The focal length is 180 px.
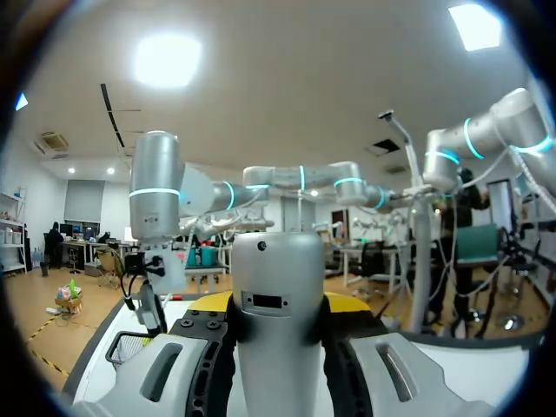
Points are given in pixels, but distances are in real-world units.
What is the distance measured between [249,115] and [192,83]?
97.6 centimetres

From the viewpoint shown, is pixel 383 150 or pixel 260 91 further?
pixel 383 150

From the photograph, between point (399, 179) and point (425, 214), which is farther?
point (399, 179)

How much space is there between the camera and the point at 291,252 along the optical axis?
0.080 meters

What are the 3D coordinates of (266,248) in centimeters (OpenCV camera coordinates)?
(-0.7, 1.5, 8.0)

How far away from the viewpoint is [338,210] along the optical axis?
19.064 feet

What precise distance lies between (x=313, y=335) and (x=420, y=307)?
44.97 inches

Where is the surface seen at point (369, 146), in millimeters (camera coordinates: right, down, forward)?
(1649, -1301, 3041)

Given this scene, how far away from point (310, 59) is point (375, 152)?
252.2cm

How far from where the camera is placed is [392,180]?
14.188 ft

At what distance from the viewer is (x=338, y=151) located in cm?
337.0

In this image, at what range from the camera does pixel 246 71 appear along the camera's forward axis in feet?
4.785

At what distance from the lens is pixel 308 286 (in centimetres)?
8.1

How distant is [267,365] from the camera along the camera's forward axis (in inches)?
2.87

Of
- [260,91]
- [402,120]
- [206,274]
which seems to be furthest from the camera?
[402,120]

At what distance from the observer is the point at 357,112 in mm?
2119

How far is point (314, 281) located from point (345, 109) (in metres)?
2.604

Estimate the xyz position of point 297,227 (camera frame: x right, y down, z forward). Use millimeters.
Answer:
(419, 341, 5136)

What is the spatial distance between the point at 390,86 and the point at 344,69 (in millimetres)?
616

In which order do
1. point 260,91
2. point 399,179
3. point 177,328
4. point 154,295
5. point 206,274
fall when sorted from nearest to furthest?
point 177,328
point 154,295
point 206,274
point 260,91
point 399,179

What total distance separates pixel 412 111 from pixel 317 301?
9.501ft

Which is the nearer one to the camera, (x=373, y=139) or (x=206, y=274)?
(x=206, y=274)

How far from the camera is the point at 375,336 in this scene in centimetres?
5.3
